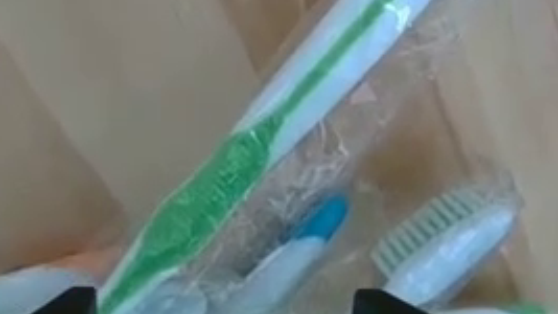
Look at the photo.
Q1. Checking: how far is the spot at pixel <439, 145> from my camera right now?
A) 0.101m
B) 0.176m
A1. B

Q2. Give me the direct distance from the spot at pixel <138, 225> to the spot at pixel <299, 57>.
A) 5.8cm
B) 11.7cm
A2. A

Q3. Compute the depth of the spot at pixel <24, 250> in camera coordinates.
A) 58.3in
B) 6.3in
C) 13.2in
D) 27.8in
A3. B

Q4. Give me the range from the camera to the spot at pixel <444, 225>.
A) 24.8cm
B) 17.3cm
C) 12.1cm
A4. B

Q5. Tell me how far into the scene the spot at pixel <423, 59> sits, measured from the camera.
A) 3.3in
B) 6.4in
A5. B

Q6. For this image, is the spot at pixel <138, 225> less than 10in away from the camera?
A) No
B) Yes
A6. B

